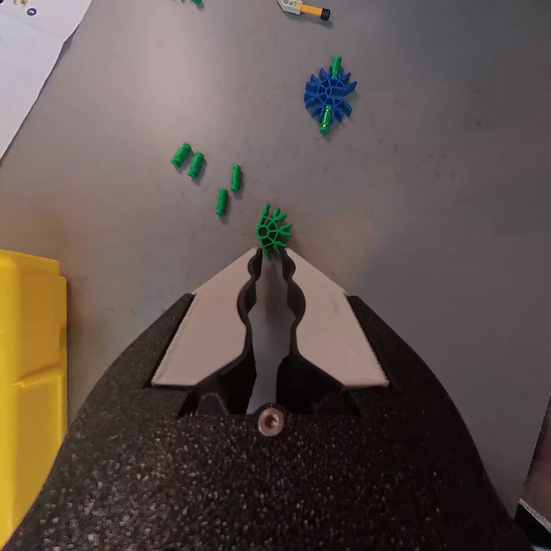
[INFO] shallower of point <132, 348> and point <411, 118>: point <132, 348>
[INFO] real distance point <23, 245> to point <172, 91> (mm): 155
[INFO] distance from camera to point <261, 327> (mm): 160
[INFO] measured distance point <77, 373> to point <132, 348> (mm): 133
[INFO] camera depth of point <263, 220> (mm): 161
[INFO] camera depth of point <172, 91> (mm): 170
